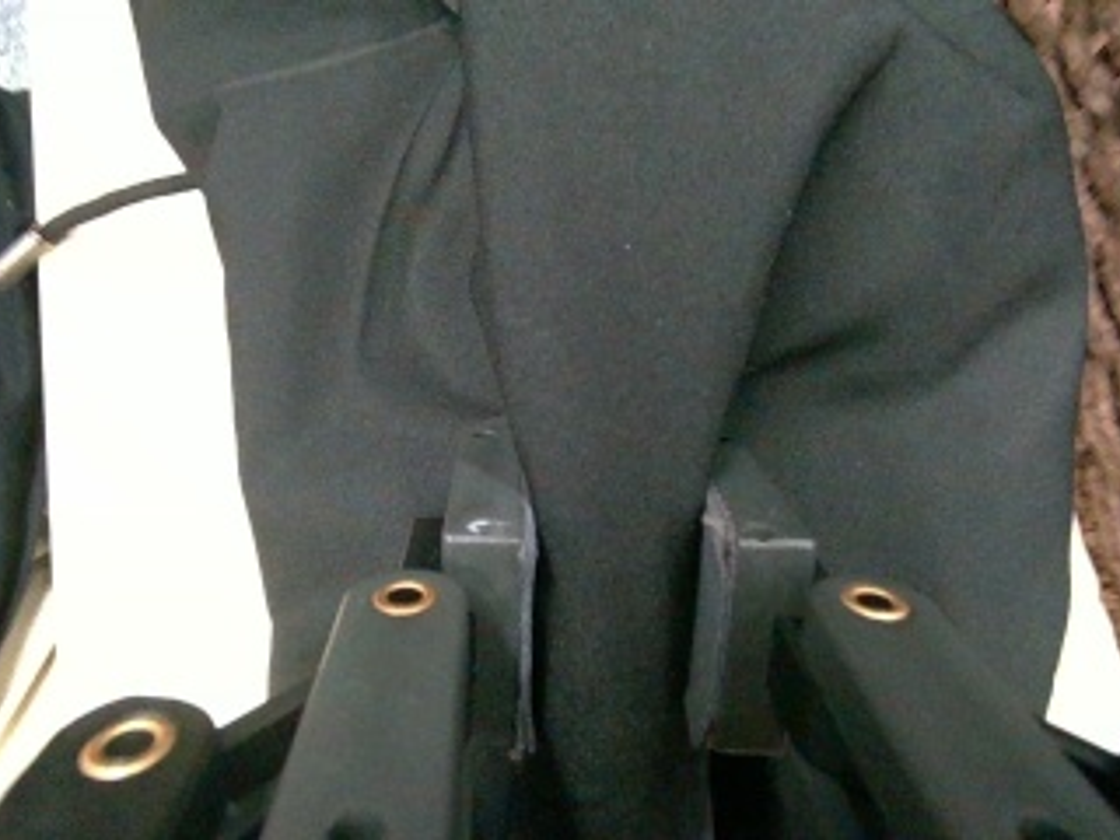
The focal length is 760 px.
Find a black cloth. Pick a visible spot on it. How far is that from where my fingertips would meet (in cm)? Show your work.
Where the fingertips would meet: pixel (577, 464), depth ≈ 11.2 cm
Black cloth: pixel (656, 225), depth ≈ 7.8 cm
Forward = object depth - fingertip depth = 7.8 - 11.2 = -3.4 cm
Right of the fingertips ≈ 0.5 cm
Down from the fingertips ≈ -2.6 cm
Total distance = √(forward² + right² + down²) = √((-3.4)² + 0.5² + (-2.6)²) = 4.3 cm
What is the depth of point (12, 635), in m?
0.23
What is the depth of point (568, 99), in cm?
7.7
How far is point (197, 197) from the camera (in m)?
0.20
